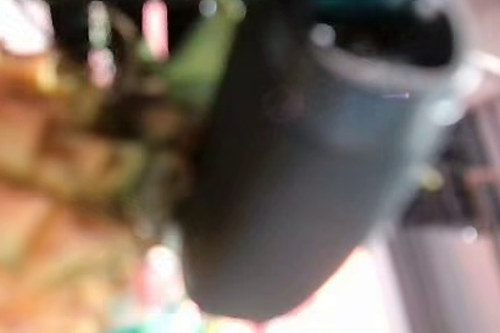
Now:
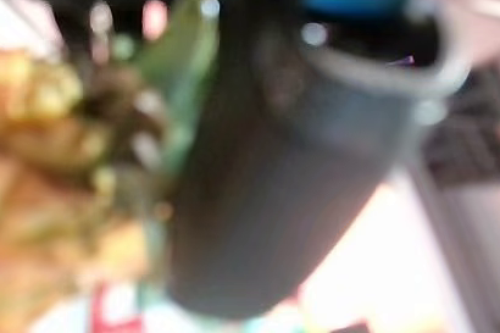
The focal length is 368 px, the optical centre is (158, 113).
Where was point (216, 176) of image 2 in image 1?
on the gripper
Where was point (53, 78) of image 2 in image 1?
moved
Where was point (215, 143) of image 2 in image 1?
on the gripper
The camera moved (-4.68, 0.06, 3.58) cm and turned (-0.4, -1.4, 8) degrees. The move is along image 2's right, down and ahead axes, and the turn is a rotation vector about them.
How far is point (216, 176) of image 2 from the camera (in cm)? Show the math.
Same point in image 1: it moves with the camera, so can't triangulate
Estimated depth: about 6.5 cm
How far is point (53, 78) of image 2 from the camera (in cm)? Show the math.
Same point in image 1: it moved, so can't triangulate
Estimated depth: about 8.9 cm
